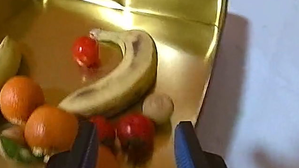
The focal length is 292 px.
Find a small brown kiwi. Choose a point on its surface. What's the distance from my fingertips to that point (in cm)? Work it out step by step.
Where the fingertips would meet: at (138, 131), depth ~ 12.9 cm
Small brown kiwi: at (159, 107), depth ~ 22.2 cm
Ahead = object depth - fingertip depth = 22.2 - 12.9 = 9.3 cm
Right of the fingertips ~ 1.7 cm
Down from the fingertips ~ 0.7 cm
Distance = sqrt(ahead**2 + right**2 + down**2) = sqrt(9.3**2 + 1.7**2 + 0.7**2) = 9.5 cm
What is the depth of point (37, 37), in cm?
32.6
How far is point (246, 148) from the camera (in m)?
0.217
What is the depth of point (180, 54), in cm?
29.5
